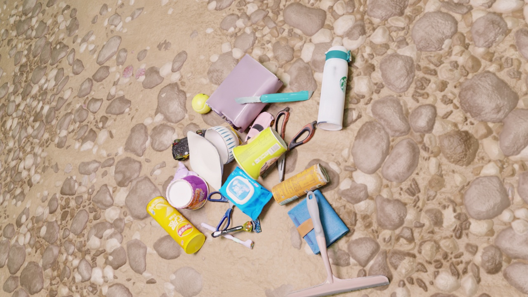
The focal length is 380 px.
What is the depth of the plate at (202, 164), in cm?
113.1
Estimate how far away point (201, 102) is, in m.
1.190
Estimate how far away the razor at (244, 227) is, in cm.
105.0
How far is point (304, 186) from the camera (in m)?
0.961
